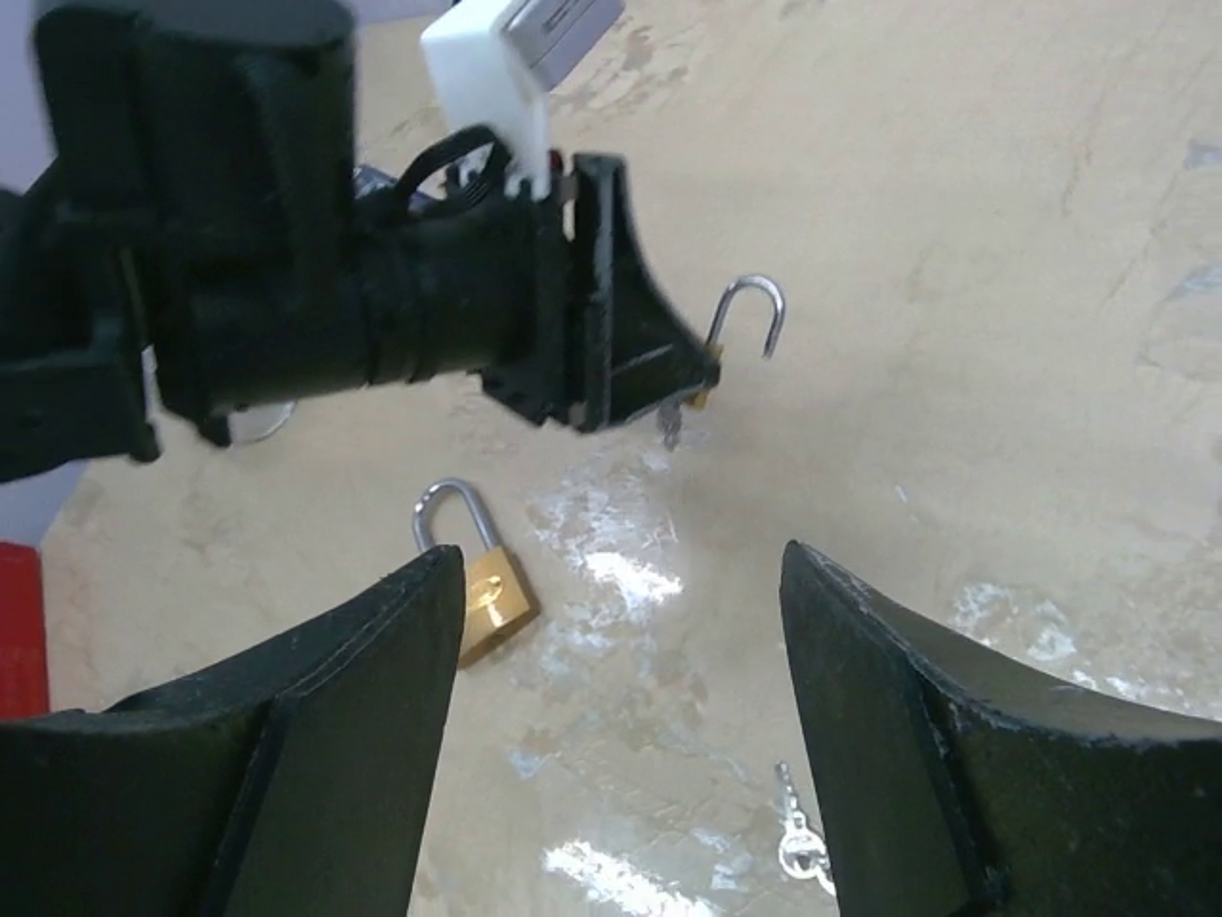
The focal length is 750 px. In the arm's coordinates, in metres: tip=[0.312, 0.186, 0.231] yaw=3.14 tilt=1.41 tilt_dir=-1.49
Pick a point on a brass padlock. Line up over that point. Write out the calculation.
Brass padlock: at (503, 610)
Where the gripper would land: (841, 735)
Error right in the picture ≈ -0.164 m
Error up in the picture ≈ 0.073 m
Picture right, in the arm's axes = (cos(yaw), sin(yaw)) = (cos(3.14), sin(3.14)) = (-1.000, 0.002)
Picture up, in the arm's axes = (-sin(yaw), cos(yaw)) = (-0.002, -1.000)
Move = error right · picture right + error up · picture up = -0.164 · (-1.000, 0.002) + 0.073 · (-0.002, -1.000) = (0.164, -0.073) m
Goal = tip + move = (0.312, 0.186) + (0.164, -0.073) = (0.476, 0.113) m
Distance to move = √(0.164² + (-0.073)²) = 0.180 m
Lined up to begin with (within 0.02 m)? 0.180 ≥ 0.02, so no
